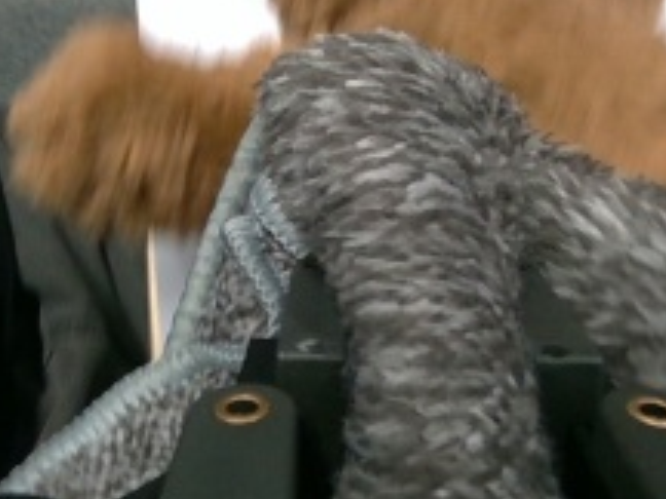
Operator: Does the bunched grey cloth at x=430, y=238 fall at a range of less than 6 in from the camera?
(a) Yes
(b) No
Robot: a
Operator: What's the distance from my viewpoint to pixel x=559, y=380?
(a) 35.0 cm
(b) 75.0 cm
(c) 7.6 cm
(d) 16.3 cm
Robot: c
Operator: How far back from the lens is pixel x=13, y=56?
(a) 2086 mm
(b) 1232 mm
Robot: b
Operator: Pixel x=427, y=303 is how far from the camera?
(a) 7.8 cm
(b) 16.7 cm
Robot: a
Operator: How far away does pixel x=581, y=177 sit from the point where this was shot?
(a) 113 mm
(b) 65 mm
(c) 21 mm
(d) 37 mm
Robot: a
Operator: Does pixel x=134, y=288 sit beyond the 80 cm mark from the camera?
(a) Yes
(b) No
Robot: b
